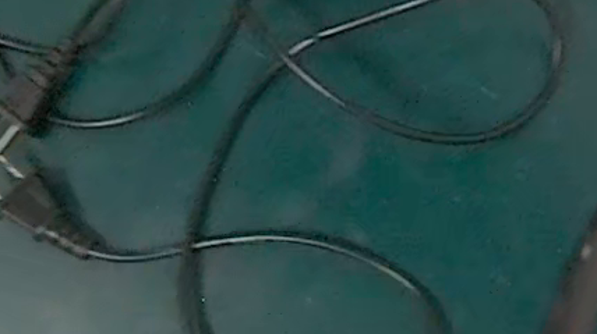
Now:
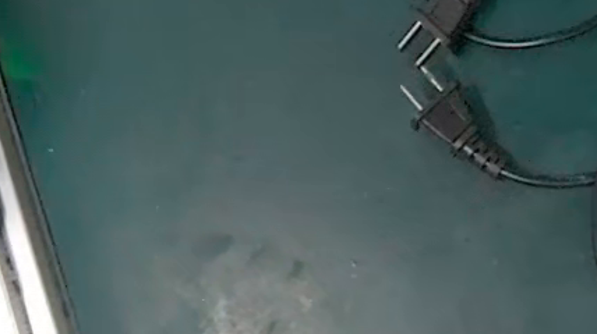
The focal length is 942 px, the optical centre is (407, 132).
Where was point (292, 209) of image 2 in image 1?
out of view
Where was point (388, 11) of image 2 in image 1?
out of view
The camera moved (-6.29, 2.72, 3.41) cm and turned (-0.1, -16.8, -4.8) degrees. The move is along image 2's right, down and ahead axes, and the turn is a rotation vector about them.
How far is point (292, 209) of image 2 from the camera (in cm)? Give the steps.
Match in image 1: out of view, so can't triangulate
Depth by eye ≈ 44.9 cm
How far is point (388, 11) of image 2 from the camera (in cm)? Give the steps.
Match in image 1: out of view, so can't triangulate
Depth by eye ≈ 47.0 cm
